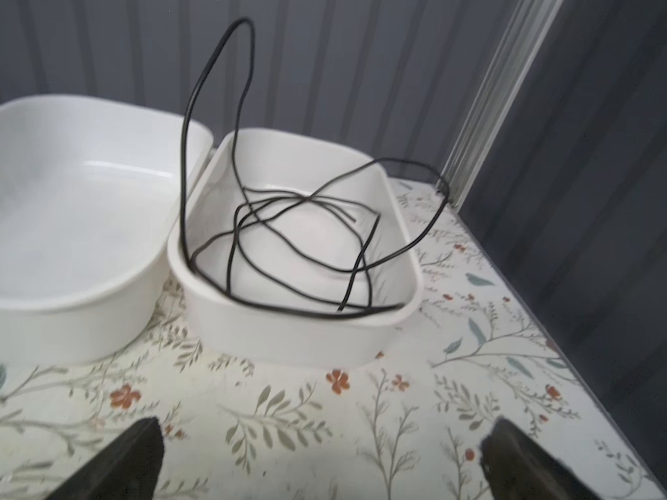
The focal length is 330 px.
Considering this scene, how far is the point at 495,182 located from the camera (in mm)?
497

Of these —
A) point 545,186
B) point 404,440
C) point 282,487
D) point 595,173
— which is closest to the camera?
point 282,487

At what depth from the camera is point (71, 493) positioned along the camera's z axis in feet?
0.221

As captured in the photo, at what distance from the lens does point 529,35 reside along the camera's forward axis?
0.439 m

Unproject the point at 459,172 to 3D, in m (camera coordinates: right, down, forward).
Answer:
(0.206, -0.119, 0.550)

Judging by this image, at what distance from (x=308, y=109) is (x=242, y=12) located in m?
0.134

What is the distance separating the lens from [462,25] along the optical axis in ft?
1.455

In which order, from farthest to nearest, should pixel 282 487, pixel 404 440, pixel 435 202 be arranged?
1. pixel 435 202
2. pixel 404 440
3. pixel 282 487

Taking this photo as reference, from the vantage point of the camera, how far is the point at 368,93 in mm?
476

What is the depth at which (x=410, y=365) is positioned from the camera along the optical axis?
0.251 meters

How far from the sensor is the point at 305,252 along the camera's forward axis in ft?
1.038

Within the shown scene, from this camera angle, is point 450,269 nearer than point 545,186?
Yes

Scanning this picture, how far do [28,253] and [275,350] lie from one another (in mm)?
199

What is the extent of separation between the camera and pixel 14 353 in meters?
0.168

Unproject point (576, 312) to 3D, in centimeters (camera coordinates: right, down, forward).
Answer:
(25.7, 6.2, 36.1)

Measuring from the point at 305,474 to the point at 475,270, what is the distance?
276 mm

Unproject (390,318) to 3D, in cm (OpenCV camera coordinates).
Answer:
(3.1, 3.6, 18.7)

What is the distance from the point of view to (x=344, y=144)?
1.693ft

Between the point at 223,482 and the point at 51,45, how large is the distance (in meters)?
0.493

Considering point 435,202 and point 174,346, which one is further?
point 435,202

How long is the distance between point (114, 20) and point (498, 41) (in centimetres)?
49.0

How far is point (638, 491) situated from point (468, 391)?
113mm
